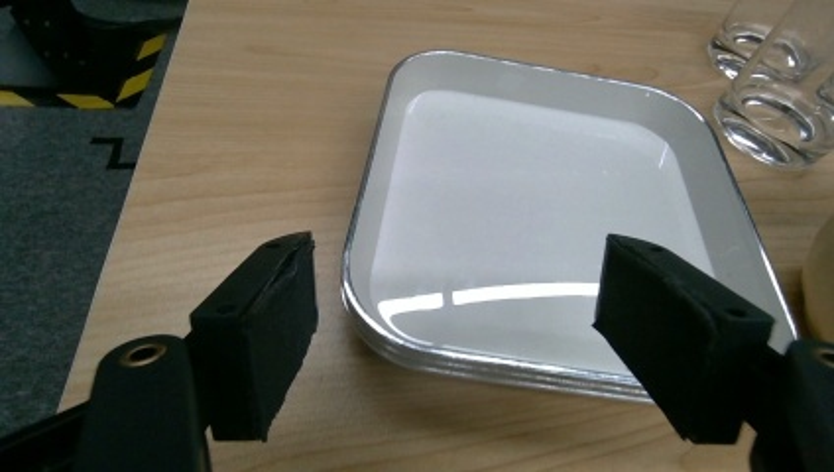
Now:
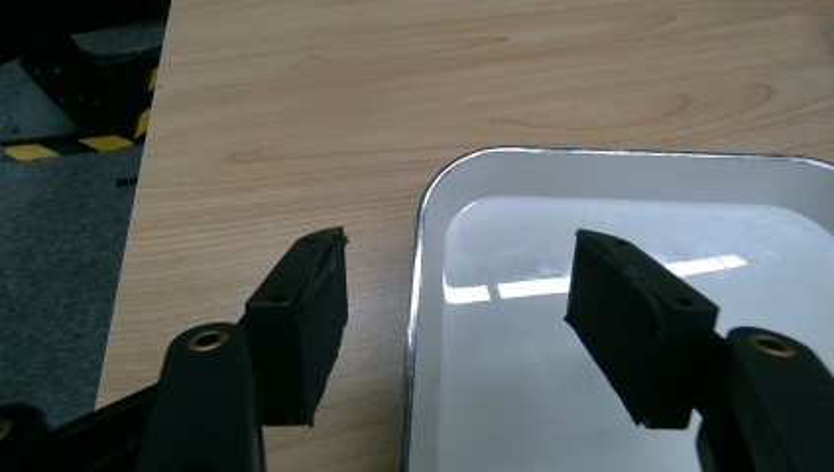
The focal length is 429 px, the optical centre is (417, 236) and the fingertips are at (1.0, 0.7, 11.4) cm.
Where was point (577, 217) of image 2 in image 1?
[502, 117]
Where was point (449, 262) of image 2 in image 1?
[405, 136]
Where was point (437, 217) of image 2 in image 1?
[397, 100]
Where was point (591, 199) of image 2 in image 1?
[513, 105]
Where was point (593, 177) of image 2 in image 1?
[515, 85]
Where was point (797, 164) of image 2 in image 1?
[656, 94]
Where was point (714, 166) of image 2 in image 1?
[600, 87]
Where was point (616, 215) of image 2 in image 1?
[530, 118]
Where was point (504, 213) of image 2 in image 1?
[448, 106]
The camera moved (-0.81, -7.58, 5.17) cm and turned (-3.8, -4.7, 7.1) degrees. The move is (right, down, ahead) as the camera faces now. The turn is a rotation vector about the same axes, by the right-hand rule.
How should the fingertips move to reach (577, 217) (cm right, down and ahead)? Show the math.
Match in image 1: (502, 117)
Lens distortion: small
With the camera's turn undone = (502, 117) rotated by (3.8, 4.7, -7.1) degrees = (524, 71)
Disparity in y = 71 − 217 = -146 px
Pixels from centre = 71 − 236 = -165 px
Depth = (focal length × move down − pixels from centre × move ahead) ÷ disparity = (429 × (-7.58) − (-165) × 5.17) ÷ (-146) = (-3251.82 − (-853.05)) ÷ (-146) = -2398.77 ÷ (-146) = 16.4 cm
Right of the camera = (x − centre x) × depth ÷ focal length = (577 − 417) × 16.4 ÷ 429 = 6.1 cm
Down from the camera = (y − centre y) × depth ÷ focal length = (217 − 236) × 16.4 ÷ 429 = -0.7 cm
From the fingertips = (right, down, depth) − fingertips = (6.1, -0.7, 16.4) − (1.0, 0.7, 11.4) = (5.1, -1.4, 5.0) cm
Would the fingertips close on that exact spot? no
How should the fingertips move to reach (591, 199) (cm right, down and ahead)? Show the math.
Match in image 1: (513, 105)
Lens distortion: small
With the camera's turn undone = (513, 105) rotated by (3.8, 4.7, -7.1) degrees = (534, 56)
Disparity in y = 56 − 199 = -143 px
Pixels from centre = 56 − 236 = -180 px
Depth = (focal length × move down − pixels from centre × move ahead) ÷ disparity = (429 × (-7.58) − (-180) × 5.17) ÷ (-143) = (-3251.82 − (-930.6)) ÷ (-143) = -2321.22 ÷ (-143) = 16.2 cm
Right of the camera = (x − centre x) × depth ÷ focal length = (591 − 417) × 16.2 ÷ 429 = 6.6 cm
Down from the camera = (y − centre y) × depth ÷ focal length = (199 − 236) × 16.2 ÷ 429 = -1.4 cm
From the fingertips = (right, down, depth) − fingertips = (6.6, -1.4, 16.2) − (1.0, 0.7, 11.4) = (5.6, -2.1, 4.8) cm
Would the fingertips close on that exact spot? no
